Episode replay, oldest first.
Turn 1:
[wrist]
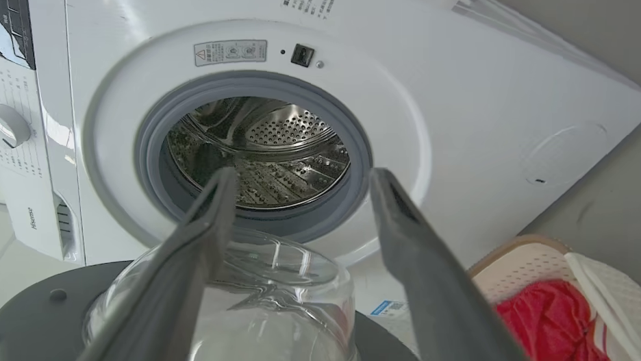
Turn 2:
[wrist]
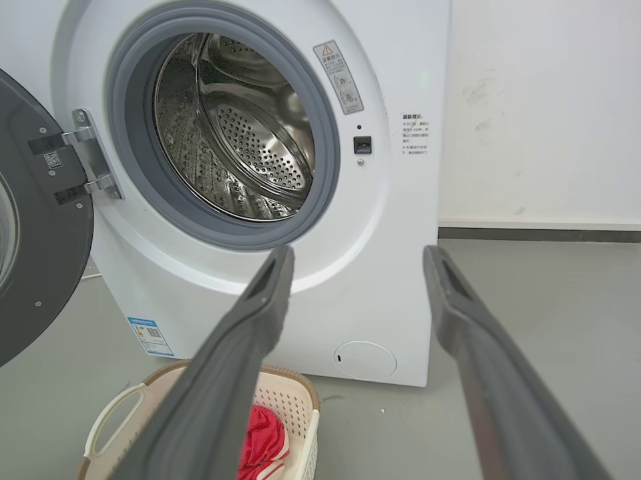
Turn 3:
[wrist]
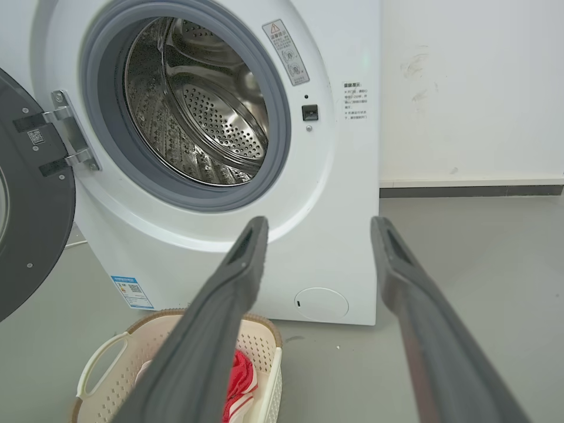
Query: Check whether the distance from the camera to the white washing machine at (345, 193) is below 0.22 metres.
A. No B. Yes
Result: A.
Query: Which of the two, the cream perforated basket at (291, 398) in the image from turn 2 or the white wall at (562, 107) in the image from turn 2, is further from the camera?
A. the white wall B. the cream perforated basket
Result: A.
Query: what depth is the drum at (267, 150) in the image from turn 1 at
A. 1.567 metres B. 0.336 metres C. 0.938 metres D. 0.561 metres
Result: C.
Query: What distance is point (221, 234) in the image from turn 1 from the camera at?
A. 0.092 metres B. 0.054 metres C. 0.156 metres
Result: A.
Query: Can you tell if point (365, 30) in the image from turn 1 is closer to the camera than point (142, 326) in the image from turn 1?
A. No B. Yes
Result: A.
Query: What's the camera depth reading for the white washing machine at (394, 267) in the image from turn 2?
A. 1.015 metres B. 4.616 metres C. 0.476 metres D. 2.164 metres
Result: C.
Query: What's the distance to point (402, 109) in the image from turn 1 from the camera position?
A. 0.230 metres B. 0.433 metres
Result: B.
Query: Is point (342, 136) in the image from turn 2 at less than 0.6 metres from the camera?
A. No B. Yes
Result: B.
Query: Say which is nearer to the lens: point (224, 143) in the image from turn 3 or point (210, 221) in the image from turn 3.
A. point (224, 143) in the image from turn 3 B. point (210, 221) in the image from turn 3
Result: B.
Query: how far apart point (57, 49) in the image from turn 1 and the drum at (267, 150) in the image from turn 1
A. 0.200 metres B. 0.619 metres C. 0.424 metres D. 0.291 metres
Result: B.
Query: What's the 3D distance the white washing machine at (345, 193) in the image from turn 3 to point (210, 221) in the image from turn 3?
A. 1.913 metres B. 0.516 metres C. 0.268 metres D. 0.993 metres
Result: C.
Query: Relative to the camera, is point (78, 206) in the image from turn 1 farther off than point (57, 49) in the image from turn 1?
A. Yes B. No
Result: A.
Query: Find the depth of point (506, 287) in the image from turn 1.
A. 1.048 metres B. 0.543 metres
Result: B.
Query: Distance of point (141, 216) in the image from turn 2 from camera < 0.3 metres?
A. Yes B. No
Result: B.
